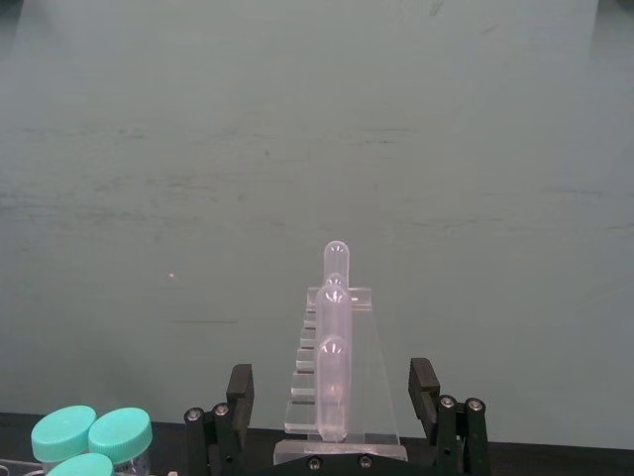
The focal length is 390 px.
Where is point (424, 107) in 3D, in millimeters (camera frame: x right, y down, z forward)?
(155, -187, 553)

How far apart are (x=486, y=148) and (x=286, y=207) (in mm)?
308

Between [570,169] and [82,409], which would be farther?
[570,169]

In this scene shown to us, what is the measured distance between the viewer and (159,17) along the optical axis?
21.64 inches

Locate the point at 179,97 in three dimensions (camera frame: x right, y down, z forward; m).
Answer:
(-0.202, -0.210, 0.578)

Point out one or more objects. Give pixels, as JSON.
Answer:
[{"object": "stand", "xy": [337, 436]}]

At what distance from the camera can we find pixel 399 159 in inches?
22.58

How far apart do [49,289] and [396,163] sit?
636 millimetres

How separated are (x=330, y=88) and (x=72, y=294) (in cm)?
56.4

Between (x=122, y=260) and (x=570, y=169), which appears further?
(x=122, y=260)

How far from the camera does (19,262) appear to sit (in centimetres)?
67.6

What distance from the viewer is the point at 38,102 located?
1.969ft

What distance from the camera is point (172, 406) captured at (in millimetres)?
742

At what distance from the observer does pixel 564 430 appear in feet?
2.25

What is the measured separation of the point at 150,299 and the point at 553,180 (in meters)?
0.67

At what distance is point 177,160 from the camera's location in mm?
606

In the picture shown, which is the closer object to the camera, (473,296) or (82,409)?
(82,409)

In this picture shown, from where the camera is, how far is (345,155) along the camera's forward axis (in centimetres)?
58.0
